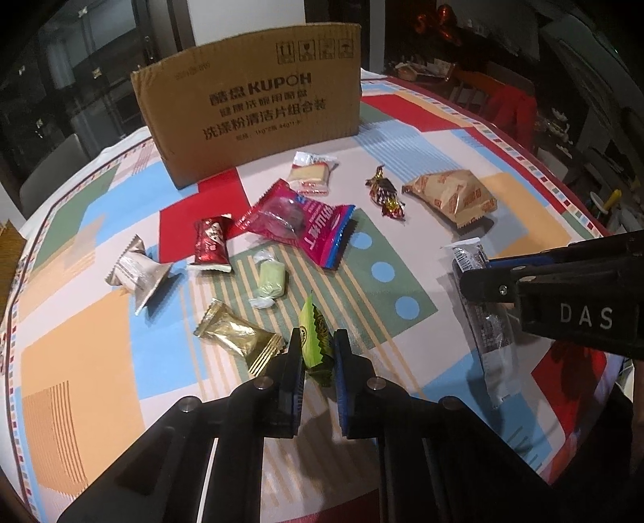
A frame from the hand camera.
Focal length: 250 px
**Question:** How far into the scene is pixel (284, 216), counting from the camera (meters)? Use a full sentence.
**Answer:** Pixel (284, 216) lies at roughly 0.166 meters from the camera.

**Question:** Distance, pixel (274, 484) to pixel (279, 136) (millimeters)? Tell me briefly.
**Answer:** Straight-line distance, pixel (274, 484) to pixel (279, 136): 301 millimeters.

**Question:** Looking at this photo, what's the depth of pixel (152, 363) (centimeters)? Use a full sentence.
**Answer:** The range from the camera to pixel (152, 363) is 13.7 centimeters.

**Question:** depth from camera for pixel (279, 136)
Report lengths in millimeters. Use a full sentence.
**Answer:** From the viewpoint of this photo, pixel (279, 136) is 239 millimeters away.

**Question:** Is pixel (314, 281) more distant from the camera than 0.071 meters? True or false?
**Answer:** True.

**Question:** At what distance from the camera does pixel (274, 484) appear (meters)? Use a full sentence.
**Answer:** The distance from the camera to pixel (274, 484) is 0.098 meters.

